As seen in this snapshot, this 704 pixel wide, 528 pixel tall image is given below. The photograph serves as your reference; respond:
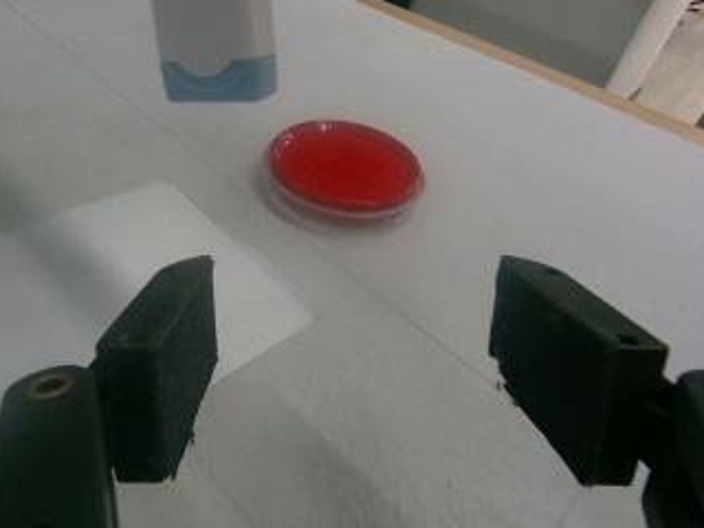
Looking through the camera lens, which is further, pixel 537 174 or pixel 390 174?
pixel 537 174

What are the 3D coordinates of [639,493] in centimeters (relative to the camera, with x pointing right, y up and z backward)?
(8.5, -6.8, -14.9)

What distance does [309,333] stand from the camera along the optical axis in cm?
17.3

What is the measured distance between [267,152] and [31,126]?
127mm

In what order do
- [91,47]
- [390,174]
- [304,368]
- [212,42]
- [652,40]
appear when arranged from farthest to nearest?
[652,40], [91,47], [390,174], [304,368], [212,42]

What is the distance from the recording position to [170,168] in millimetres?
229

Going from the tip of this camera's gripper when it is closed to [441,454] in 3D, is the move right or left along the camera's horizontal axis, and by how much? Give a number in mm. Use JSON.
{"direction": "right", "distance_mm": 28}

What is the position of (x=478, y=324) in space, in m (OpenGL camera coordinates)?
(0.049, -0.024, -0.193)

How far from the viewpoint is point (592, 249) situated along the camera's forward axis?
0.24 m

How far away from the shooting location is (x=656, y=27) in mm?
1544

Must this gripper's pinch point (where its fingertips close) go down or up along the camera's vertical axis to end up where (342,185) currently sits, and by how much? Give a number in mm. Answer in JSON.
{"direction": "up", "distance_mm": 44}

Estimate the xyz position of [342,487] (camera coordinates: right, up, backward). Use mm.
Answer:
(-3, -64, -136)

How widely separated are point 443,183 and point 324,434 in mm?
161

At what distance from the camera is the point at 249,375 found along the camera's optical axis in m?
0.16

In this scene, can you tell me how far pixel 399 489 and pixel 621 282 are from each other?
0.501 ft

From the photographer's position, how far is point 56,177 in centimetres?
20.9

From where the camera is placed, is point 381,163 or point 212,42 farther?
point 381,163

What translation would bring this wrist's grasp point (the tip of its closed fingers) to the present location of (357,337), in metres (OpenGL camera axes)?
(0.003, -0.019, -0.063)

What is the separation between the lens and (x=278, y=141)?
235 millimetres

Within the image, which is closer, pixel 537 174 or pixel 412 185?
pixel 412 185

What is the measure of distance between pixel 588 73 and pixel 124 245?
5.495 ft

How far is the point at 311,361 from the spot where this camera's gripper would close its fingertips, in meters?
0.06

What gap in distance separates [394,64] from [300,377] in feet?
0.96

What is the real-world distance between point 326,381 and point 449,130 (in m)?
0.21

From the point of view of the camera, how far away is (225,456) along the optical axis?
5.33 inches

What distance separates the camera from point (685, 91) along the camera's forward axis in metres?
2.31

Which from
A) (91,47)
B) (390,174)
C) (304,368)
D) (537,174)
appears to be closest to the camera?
(304,368)
